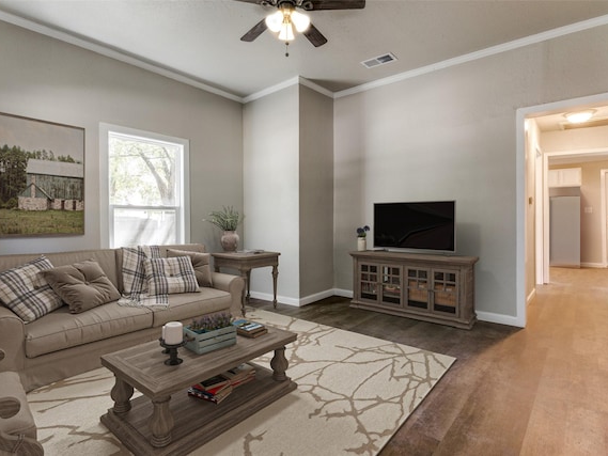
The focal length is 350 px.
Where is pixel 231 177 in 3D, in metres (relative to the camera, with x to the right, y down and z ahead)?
(-1.08, -0.75, 5.21)

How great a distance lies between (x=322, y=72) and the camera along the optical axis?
14.6 ft

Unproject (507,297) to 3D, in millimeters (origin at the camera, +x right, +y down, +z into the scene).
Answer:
(2227, 760, 3713)

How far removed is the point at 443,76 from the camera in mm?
4137

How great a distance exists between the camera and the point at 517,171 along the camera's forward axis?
361cm

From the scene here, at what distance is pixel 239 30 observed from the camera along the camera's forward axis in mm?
3444

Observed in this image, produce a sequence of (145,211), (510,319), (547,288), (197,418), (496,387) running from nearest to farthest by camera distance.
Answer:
(197,418), (496,387), (510,319), (145,211), (547,288)

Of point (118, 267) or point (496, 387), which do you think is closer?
point (496, 387)

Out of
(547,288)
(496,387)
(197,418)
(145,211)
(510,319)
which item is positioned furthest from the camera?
(547,288)

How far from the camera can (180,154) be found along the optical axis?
4.61 m

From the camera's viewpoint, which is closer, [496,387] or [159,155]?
[496,387]

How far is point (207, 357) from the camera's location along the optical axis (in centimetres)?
197

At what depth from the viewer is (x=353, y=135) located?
197 inches

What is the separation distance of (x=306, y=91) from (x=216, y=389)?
3.94 meters

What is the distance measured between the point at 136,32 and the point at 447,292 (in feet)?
13.8

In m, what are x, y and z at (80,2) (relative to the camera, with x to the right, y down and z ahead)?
(-1.93, -1.95, 3.05)

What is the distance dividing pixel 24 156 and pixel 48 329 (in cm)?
182

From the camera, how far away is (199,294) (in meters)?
3.47

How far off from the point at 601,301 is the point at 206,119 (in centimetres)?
604

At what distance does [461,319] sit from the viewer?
3.62 metres

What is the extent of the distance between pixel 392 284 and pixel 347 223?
49.9 inches

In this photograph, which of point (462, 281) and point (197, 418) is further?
point (462, 281)

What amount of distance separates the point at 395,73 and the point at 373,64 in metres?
0.42
